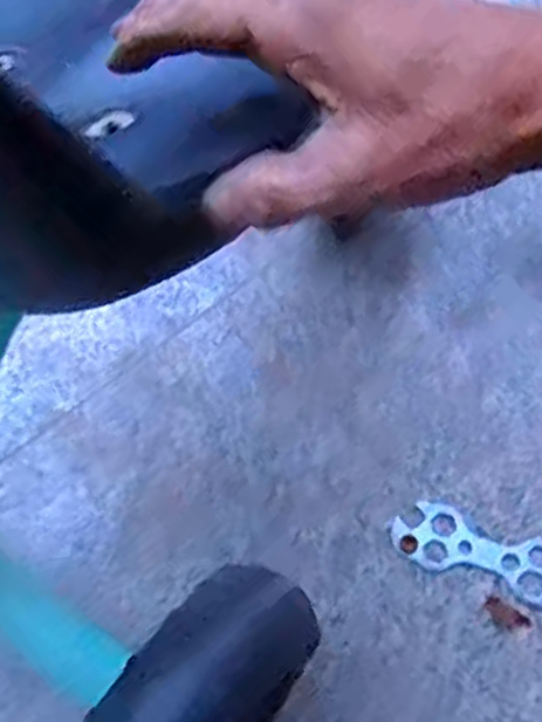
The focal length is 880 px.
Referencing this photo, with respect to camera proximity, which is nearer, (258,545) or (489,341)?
(258,545)

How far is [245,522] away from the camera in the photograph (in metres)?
0.60

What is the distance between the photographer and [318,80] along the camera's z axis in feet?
0.88

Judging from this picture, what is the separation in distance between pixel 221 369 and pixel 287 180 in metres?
0.39

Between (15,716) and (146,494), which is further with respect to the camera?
(146,494)

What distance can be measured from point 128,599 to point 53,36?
0.35m

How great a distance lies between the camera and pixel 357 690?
556mm

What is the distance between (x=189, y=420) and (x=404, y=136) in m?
0.40

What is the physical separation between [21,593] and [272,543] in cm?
18.0

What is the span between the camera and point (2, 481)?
2.019ft

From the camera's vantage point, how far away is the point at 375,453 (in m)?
0.63

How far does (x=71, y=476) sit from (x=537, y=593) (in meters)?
0.33

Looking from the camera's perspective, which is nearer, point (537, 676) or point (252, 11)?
point (252, 11)

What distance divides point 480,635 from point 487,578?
38 millimetres

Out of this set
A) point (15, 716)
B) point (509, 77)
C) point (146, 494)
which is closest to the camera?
point (509, 77)

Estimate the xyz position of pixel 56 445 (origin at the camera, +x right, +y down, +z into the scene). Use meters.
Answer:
(-0.157, 0.062, 0.632)

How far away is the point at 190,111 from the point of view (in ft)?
1.28

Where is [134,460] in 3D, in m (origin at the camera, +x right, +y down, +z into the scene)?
(-0.099, 0.072, 0.626)

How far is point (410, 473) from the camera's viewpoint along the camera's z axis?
62.0 cm

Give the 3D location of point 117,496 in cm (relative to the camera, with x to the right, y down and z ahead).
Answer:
(-10.8, 9.6, 61.2)

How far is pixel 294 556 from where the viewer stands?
23.39 inches

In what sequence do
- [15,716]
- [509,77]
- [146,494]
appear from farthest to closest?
[146,494] → [15,716] → [509,77]

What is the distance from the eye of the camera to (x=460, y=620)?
1.896ft
